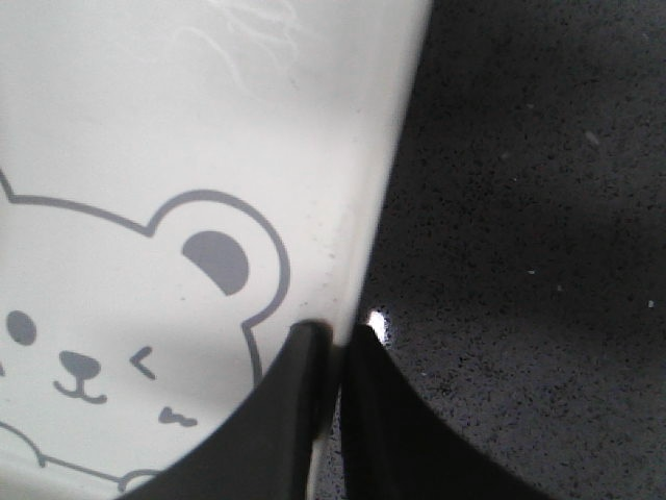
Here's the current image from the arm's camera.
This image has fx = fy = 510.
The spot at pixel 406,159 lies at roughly 236 millimeters from the camera.
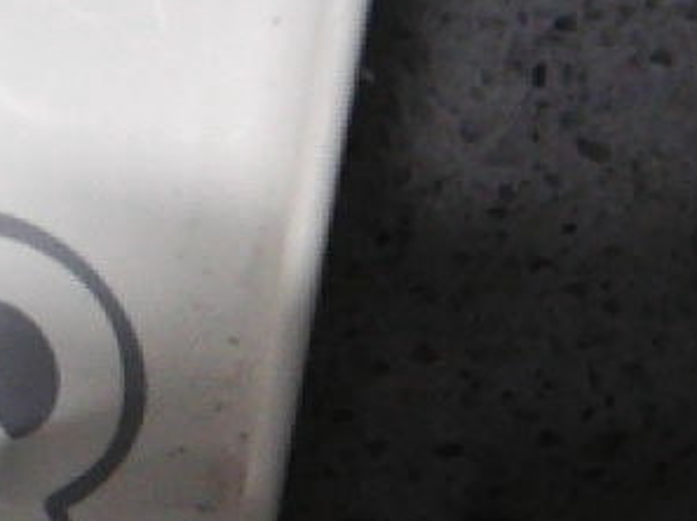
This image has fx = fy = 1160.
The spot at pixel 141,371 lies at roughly 122 millimeters from the camera.
